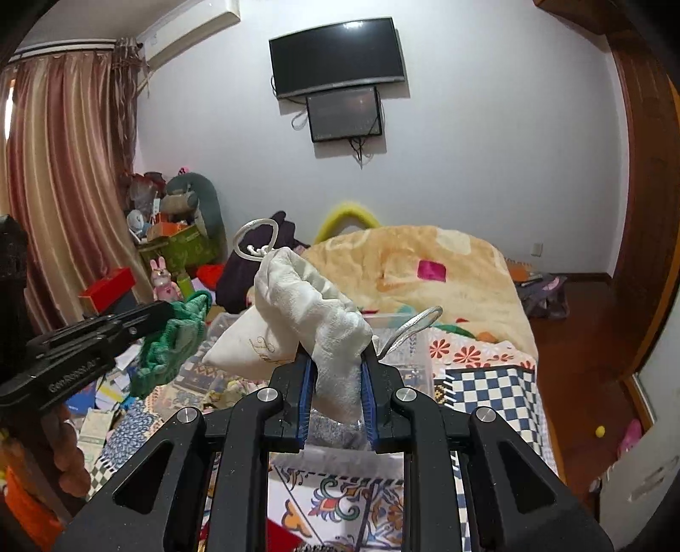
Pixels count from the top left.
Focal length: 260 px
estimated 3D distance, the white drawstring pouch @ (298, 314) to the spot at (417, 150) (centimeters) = 150
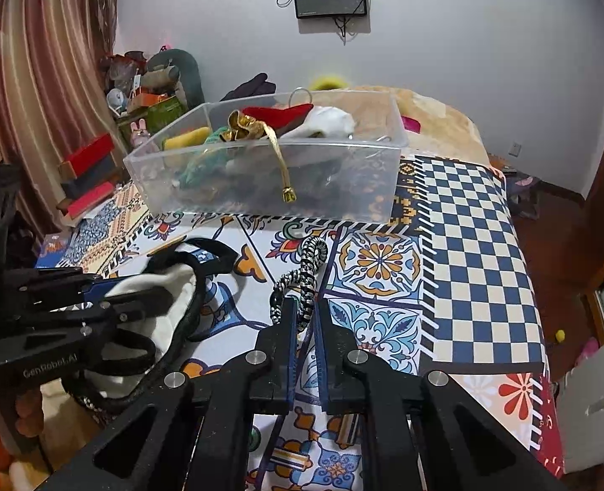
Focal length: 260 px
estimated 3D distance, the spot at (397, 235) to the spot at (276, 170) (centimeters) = 11
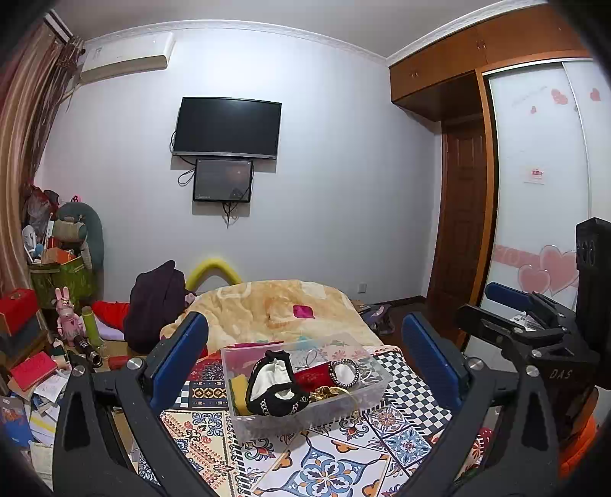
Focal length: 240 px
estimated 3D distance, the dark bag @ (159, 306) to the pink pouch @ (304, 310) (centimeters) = 60
